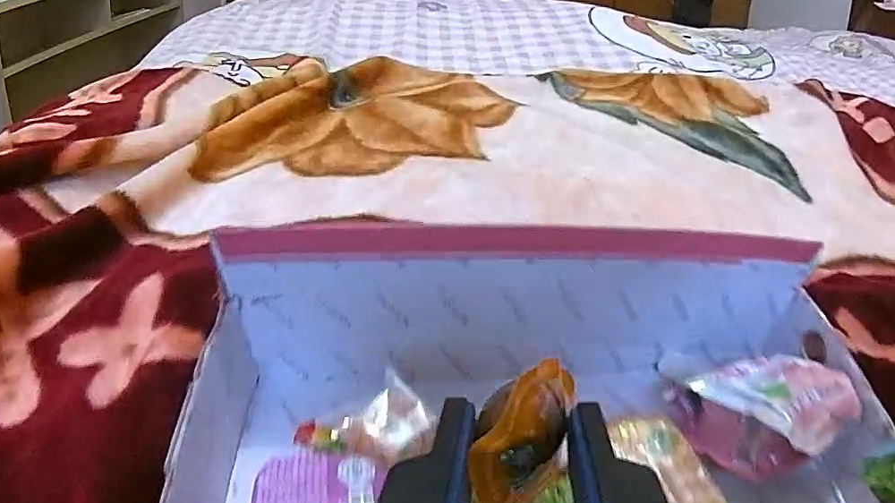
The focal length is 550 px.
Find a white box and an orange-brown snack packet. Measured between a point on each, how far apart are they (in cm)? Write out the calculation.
White box: at (324, 327), depth ≈ 23.9 cm
Orange-brown snack packet: at (525, 443), depth ≈ 10.8 cm
Gap across the image ≈ 8.9 cm
Depth gap = 23.9 - 10.8 = 13.1 cm
Straight-line distance = √(gap across the image² + depth gap²) = √(8.9² + 13.1²) = 15.8 cm
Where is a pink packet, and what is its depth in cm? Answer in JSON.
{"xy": [762, 407], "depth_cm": 19.6}
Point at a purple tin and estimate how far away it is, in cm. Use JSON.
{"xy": [297, 497], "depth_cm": 15.8}
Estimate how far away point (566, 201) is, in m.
0.44
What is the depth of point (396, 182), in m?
0.43
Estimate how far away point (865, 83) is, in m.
0.88
